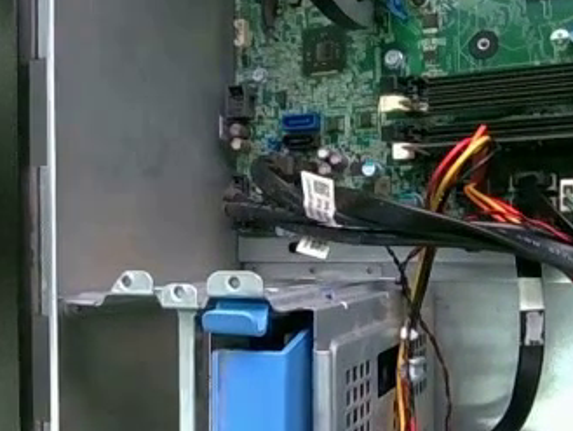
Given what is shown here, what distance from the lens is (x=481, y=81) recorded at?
11.67 inches

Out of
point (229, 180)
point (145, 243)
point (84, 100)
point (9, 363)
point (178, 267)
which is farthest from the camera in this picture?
point (229, 180)

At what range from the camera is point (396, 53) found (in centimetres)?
31.2

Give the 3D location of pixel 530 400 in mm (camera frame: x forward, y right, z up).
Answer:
(256, 90, -68)

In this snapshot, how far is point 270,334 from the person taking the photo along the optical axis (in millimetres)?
189

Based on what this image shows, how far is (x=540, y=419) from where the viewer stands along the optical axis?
30.0 centimetres

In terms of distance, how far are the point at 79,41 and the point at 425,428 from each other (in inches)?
8.20

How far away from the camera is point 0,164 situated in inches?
7.95

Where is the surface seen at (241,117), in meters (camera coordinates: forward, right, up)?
(0.337, -0.022, 0.047)

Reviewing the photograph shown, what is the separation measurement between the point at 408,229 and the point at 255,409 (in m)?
0.089

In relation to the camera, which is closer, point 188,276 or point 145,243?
point 145,243

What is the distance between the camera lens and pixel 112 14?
0.259 meters

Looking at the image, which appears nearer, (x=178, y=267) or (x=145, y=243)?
(x=145, y=243)

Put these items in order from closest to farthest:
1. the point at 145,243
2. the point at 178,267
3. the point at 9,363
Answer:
1. the point at 9,363
2. the point at 145,243
3. the point at 178,267

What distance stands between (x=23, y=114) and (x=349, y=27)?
0.146m

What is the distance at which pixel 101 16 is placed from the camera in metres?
0.252

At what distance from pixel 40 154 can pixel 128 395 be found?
107mm

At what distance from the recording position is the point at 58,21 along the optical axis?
212 millimetres

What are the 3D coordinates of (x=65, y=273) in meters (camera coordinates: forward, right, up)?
(0.205, -0.067, -0.017)

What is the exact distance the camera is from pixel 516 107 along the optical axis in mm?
288

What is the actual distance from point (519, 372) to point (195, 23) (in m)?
0.203

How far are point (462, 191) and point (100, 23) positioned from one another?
0.492 ft

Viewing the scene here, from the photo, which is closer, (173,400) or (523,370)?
(523,370)
